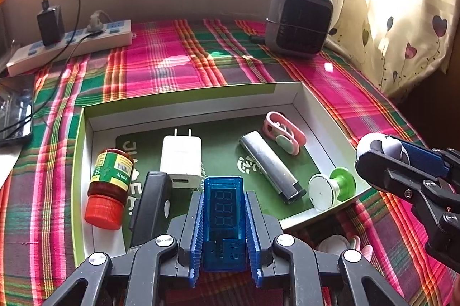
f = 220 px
Sweeping your eyes across the image from right to left, which do you reach first, the red-capped bottle @ x=109, y=184 or the pink clip @ x=283, y=129?

the pink clip

If the image were flipped left-to-right, on which side of the red-capped bottle @ x=109, y=184 would the white charger @ x=181, y=161 be, left or right?

left

If a scanner moves across this frame left to right, which of the silver bar @ x=271, y=165 or the power strip @ x=79, y=45 gets scanned earlier?

the power strip

If the wrist camera were rolled a full turn about its viewing axis before the shot, which side of the power strip @ x=79, y=45 would the grey fan heater @ x=298, y=18 appear on, right or left?

right

To make the silver bar @ x=271, y=165's bounding box enclose the white charger @ x=181, y=161 as well, do you extend it on the left or right side?

left

Scanning the photo from top to bottom, which of the black block @ x=152, y=202 or the power strip @ x=79, y=45 would you reach first?

the power strip

